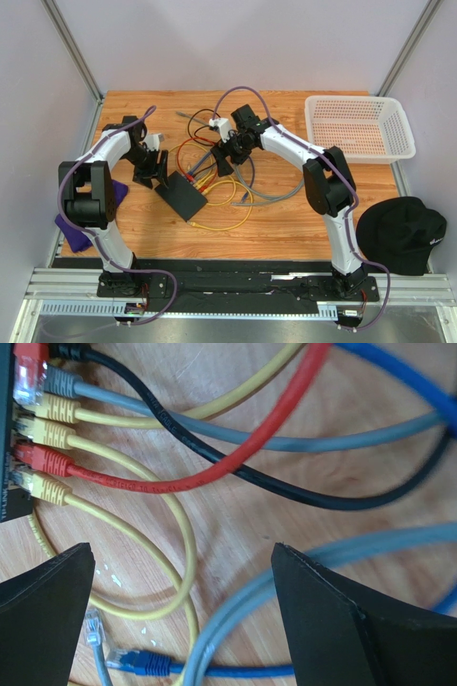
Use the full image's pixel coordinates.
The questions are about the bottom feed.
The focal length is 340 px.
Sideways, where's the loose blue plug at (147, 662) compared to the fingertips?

For the loose blue plug at (147, 662): 2.3 cm to the left.

